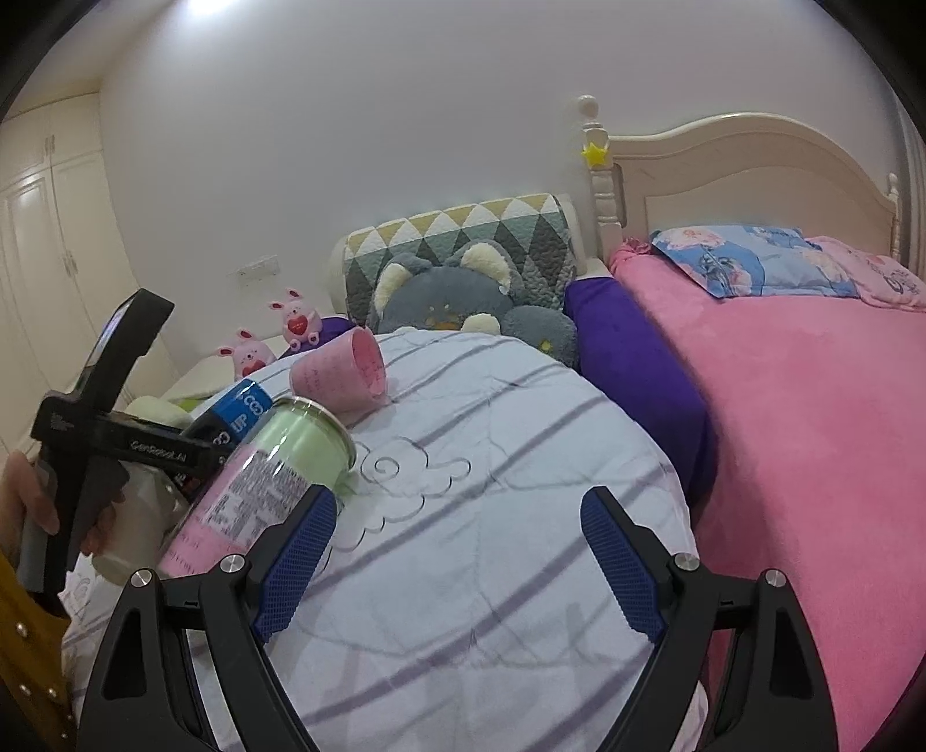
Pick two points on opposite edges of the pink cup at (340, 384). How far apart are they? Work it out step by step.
True span: about 6.1 cm
Endpoints: (326, 343), (351, 413)
Span in the image = sqrt((351 - 326)^2 + (413 - 343)^2) = 74 px
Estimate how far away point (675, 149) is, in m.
0.74
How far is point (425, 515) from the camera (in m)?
0.19
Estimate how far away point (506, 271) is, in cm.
83.3
